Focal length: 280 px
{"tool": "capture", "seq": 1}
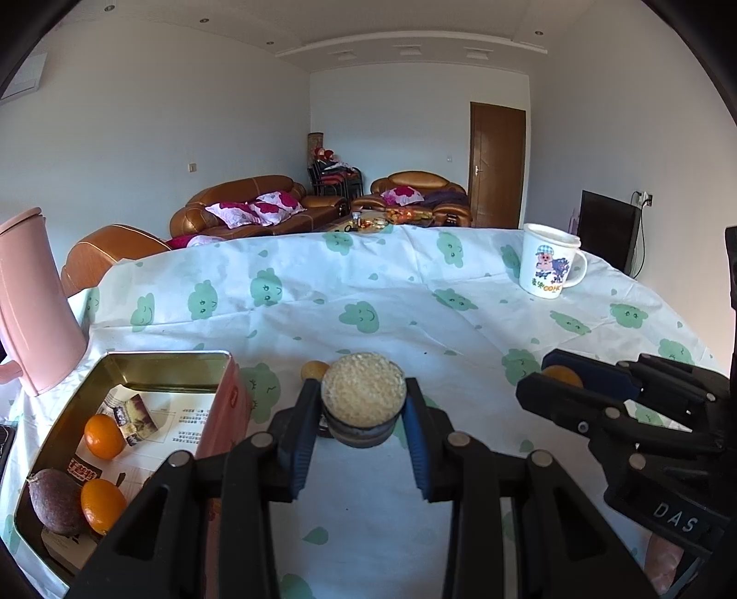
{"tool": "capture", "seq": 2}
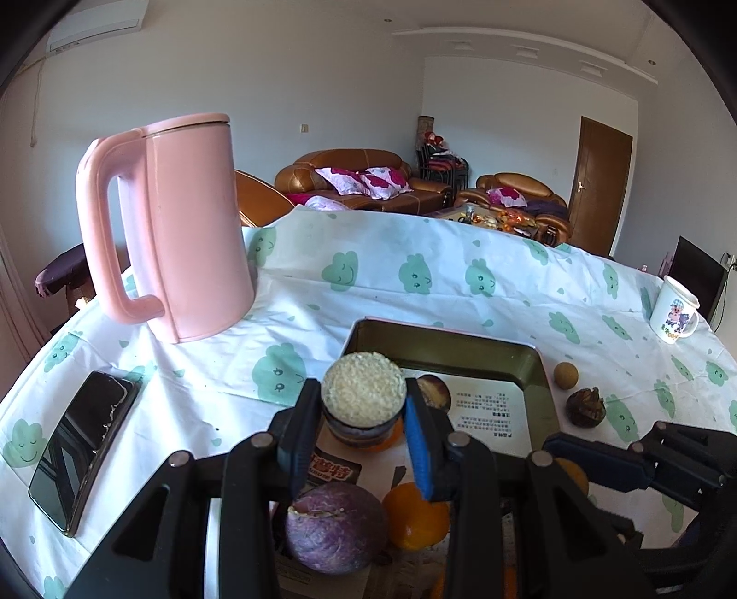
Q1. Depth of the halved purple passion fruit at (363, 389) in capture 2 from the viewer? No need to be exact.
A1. Close to 0.1 metres.

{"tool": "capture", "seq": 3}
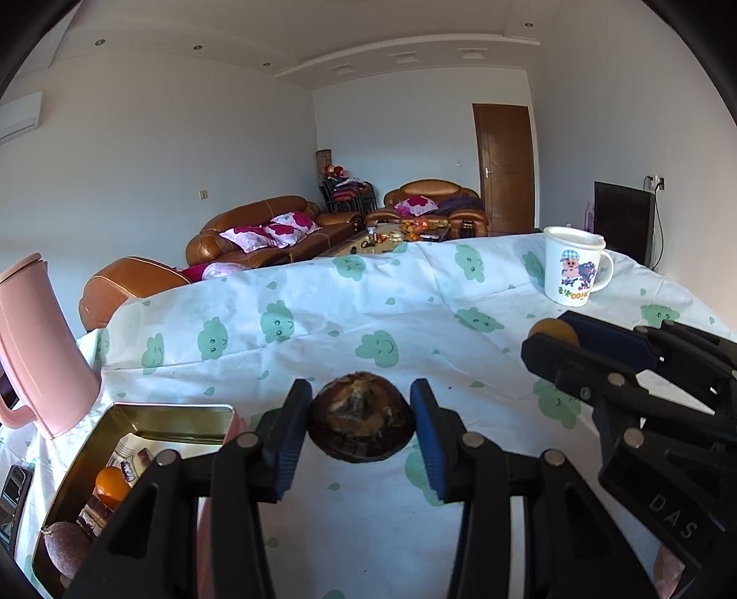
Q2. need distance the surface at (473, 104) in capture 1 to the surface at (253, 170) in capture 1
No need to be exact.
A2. About 3.4 metres.

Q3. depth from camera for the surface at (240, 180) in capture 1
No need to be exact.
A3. Roughly 2.7 metres from the viewpoint.

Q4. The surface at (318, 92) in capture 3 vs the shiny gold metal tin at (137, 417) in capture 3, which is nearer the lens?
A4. The shiny gold metal tin at (137, 417) in capture 3.

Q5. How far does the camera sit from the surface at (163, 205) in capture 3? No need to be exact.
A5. 2.0 metres, roughly.

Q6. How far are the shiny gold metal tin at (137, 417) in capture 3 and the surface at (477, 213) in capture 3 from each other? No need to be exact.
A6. It comes to 3.6 metres.

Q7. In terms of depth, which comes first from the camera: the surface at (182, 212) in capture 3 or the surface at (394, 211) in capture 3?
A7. The surface at (182, 212) in capture 3 is the nearer one.

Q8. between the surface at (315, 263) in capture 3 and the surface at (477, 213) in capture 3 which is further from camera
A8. The surface at (477, 213) in capture 3 lies farther out.

